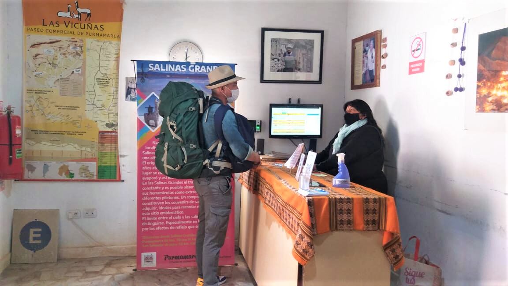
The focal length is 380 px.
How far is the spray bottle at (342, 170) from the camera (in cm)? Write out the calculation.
Edge pixels: (341, 153), (341, 187)
Physical size ≈ 19.4 cm
Apparent size = 187 - 153 = 34 px
Depth = focal length × physical size / apparent size = 380 × 19.4 / 34 = 216.8 cm
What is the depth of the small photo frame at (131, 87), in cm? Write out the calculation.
Edge pixels: (130, 76), (130, 101)
Physical size ≈ 22.0 cm
Apparent size = 101 - 76 = 25 px
Depth = focal length × physical size / apparent size = 380 × 22.0 / 25 = 334.4 cm
